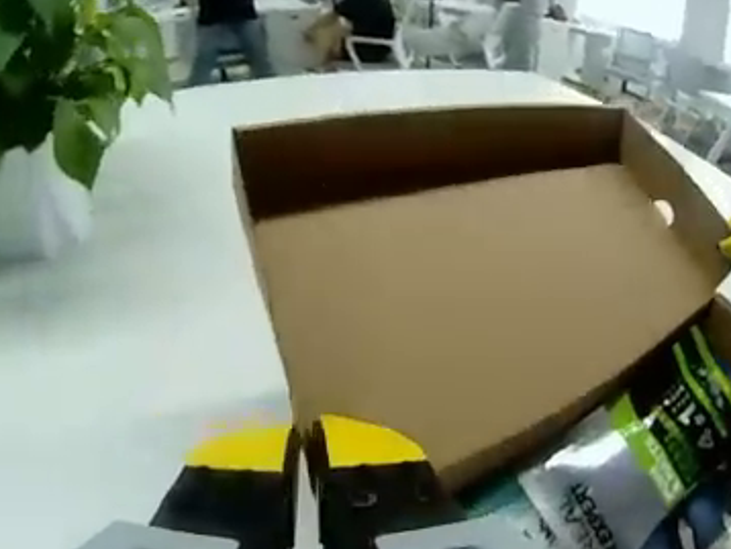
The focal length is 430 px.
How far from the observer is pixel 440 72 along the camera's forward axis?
999 mm

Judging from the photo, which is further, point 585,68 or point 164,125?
point 585,68

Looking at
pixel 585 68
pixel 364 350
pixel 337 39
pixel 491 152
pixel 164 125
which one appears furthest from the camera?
pixel 585 68

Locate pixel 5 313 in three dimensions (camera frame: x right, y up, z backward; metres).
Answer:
(-0.324, -0.046, -0.292)

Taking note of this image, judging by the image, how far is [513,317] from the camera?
192 mm

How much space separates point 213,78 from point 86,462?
2788 mm

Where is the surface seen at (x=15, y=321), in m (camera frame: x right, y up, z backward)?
(-0.304, -0.051, -0.287)

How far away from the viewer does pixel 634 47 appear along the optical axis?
3.443 metres

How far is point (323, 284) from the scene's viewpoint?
0.181 m

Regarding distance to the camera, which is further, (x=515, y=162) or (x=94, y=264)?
(x=94, y=264)

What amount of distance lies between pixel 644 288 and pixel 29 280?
1.651ft

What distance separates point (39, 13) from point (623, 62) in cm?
497.5

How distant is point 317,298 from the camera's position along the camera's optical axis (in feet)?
0.580

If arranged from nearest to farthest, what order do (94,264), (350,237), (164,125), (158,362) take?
(350,237)
(158,362)
(94,264)
(164,125)

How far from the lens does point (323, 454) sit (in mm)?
95

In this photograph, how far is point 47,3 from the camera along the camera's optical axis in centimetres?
20.0

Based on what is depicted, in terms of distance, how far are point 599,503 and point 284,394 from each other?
20.4cm

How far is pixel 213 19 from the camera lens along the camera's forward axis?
2.158 meters

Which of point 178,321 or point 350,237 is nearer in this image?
point 350,237

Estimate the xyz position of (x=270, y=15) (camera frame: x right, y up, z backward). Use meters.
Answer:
(-0.599, 1.731, -2.464)

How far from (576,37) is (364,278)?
499.7 cm

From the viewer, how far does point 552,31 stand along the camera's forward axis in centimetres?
345.2

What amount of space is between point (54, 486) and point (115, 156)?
0.507 metres
